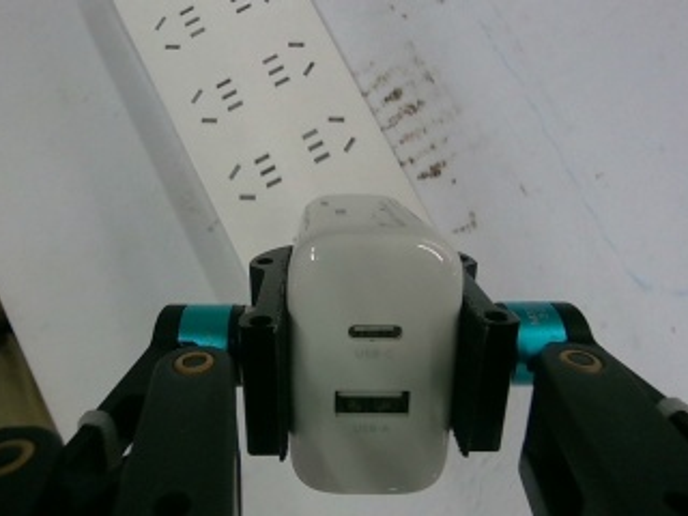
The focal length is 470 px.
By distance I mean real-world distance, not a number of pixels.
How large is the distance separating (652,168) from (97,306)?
297 mm

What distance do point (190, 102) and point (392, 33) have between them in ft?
0.376

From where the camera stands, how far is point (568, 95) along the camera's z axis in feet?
0.826

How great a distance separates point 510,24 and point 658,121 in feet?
0.298

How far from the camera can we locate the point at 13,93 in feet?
0.810

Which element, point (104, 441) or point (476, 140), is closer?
point (104, 441)

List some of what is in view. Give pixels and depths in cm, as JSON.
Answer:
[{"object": "white usb charger", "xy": [370, 377], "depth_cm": 8.6}]

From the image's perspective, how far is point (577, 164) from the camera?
24.9 centimetres

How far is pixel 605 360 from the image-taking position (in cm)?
7.4

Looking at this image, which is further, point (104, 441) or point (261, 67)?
point (261, 67)

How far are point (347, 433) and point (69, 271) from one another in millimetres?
214

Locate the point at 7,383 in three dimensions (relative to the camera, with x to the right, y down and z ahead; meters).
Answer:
(-0.275, 0.103, 0.360)

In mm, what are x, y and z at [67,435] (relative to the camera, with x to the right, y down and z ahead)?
(-145, 93, 234)

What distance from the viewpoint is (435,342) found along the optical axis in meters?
0.086

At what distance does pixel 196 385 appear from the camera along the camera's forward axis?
0.210 ft

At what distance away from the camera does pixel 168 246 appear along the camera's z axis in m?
0.243

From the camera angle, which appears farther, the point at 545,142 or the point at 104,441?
the point at 545,142

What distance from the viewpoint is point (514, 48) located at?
0.831ft
